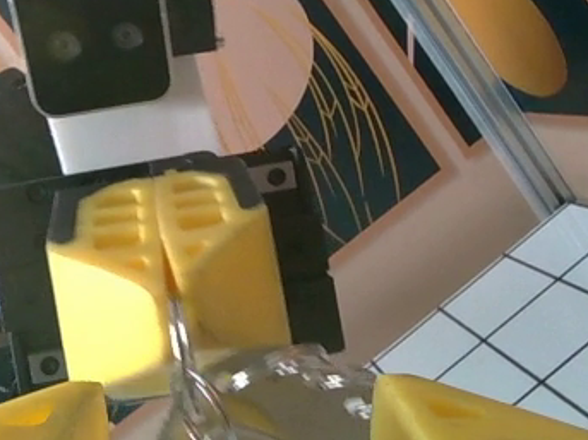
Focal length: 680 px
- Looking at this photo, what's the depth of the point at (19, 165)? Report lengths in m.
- 0.262 meters
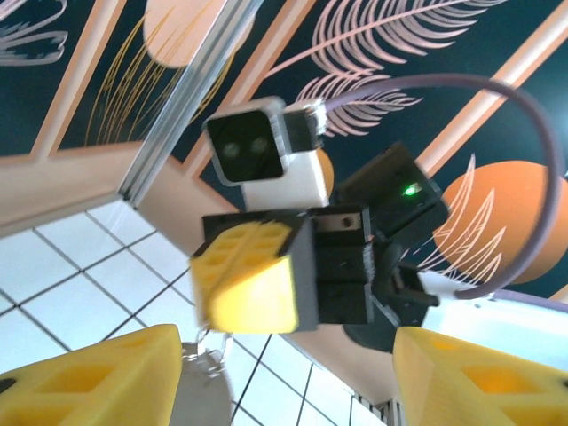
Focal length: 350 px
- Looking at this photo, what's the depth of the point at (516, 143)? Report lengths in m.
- 0.580 meters
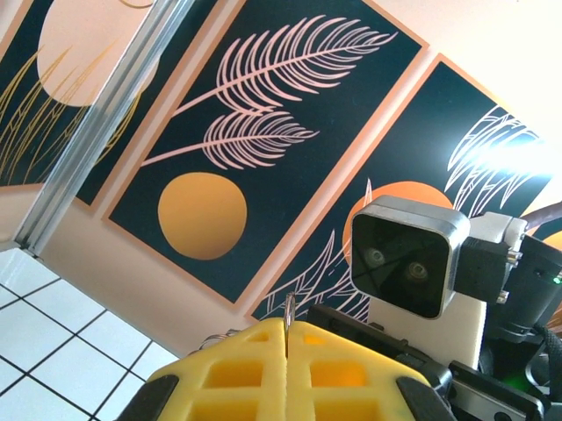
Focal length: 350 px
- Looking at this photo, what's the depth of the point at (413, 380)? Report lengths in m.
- 0.063 meters
